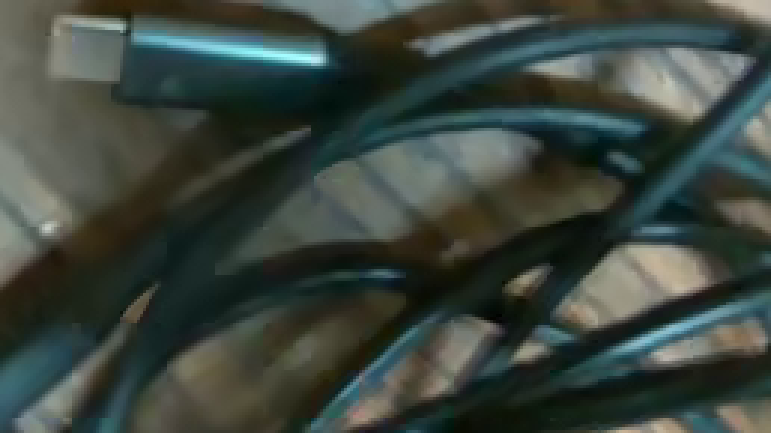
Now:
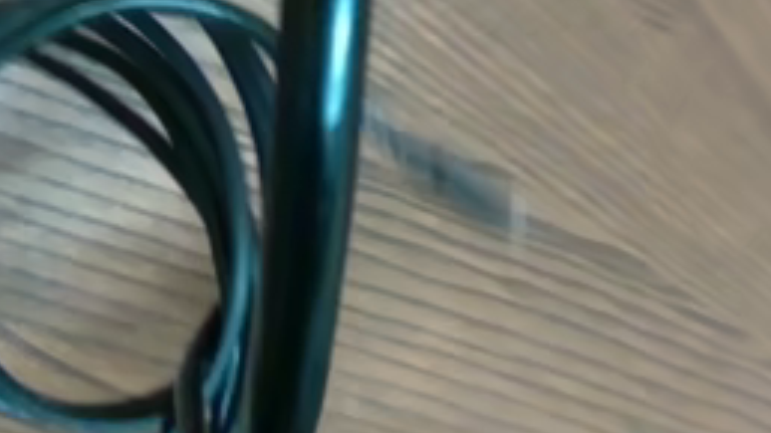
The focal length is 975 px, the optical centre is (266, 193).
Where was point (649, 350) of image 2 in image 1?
out of view
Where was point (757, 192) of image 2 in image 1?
out of view
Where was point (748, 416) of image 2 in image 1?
out of view
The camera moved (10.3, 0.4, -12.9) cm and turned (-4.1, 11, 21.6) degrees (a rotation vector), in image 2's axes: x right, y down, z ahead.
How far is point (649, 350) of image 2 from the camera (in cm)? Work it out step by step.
Match in image 1: out of view, so can't triangulate
Estimated depth: about 44.1 cm
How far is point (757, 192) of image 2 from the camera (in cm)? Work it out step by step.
Match in image 1: out of view, so can't triangulate
Estimated depth: about 44.7 cm
